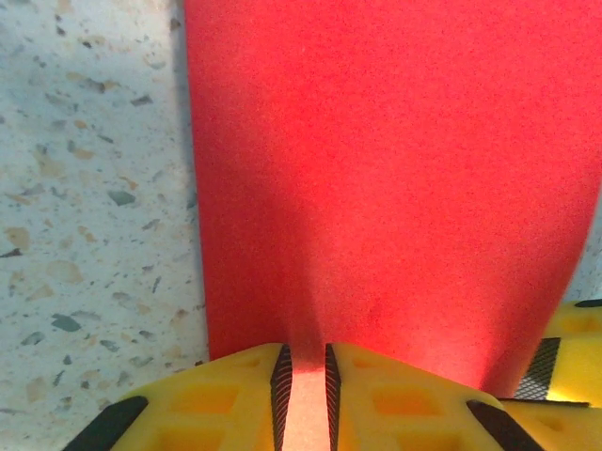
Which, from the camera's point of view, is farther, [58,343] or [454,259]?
[454,259]

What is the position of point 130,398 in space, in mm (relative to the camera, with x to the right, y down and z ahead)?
(-29, 30, 62)

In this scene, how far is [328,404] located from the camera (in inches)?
3.76

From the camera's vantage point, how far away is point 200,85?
66mm

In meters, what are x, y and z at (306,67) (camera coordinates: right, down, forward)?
(0.001, -0.031, 0.071)

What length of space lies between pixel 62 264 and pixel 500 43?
10.4cm

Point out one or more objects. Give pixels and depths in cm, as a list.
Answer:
- paper (395, 168): 8.5 cm

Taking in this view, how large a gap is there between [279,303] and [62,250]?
1.76 inches

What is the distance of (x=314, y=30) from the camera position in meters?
0.069

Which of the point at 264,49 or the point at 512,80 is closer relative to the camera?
the point at 264,49

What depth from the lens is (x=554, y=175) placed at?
108 millimetres

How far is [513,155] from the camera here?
0.097 m

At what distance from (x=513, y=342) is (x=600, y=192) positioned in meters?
0.058

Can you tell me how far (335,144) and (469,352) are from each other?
0.081m

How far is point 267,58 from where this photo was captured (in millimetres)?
68

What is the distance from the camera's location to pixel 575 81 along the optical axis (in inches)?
3.83

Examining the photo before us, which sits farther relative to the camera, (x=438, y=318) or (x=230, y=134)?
(x=438, y=318)

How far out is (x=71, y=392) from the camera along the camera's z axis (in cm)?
7.3
